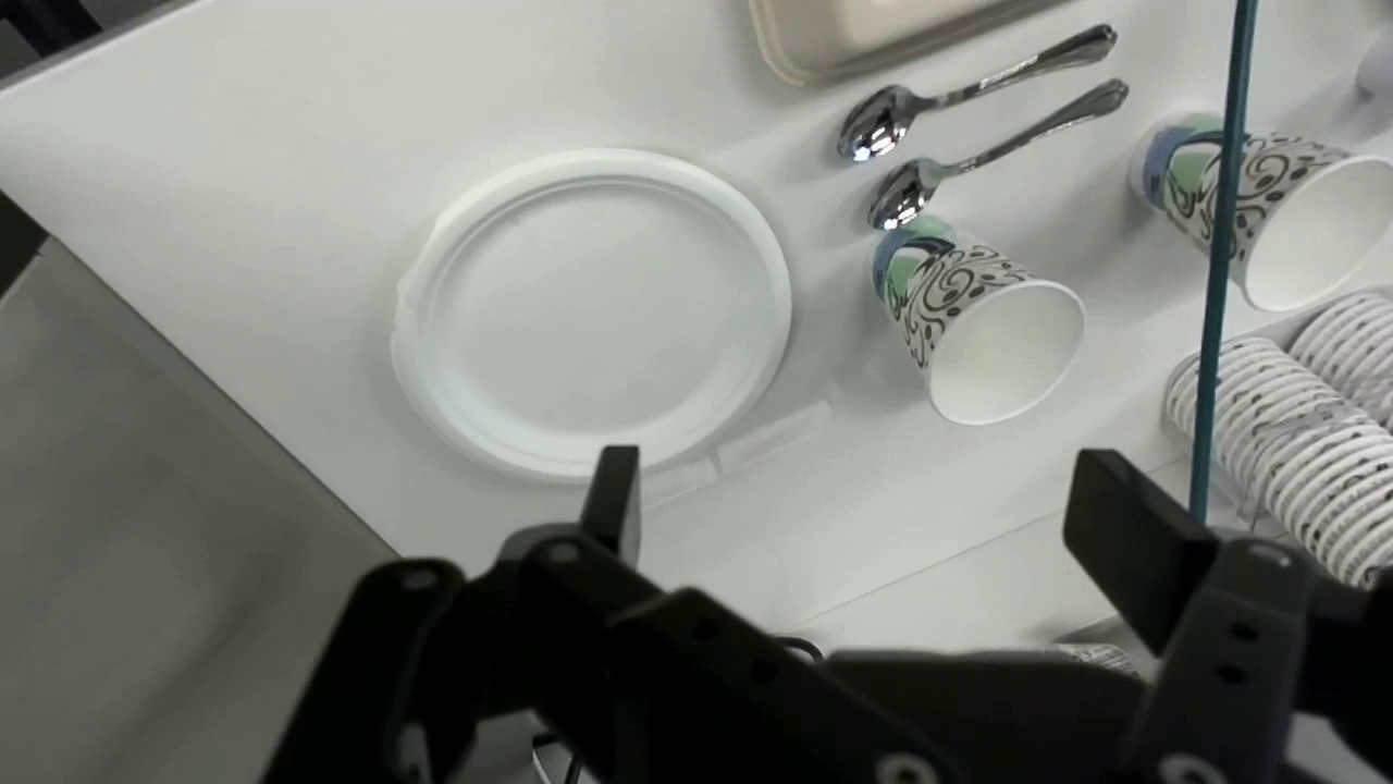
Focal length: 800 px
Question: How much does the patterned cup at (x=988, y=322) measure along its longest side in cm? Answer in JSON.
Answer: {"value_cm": 11.7}

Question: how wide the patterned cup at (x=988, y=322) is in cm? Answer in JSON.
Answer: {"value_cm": 8.0}

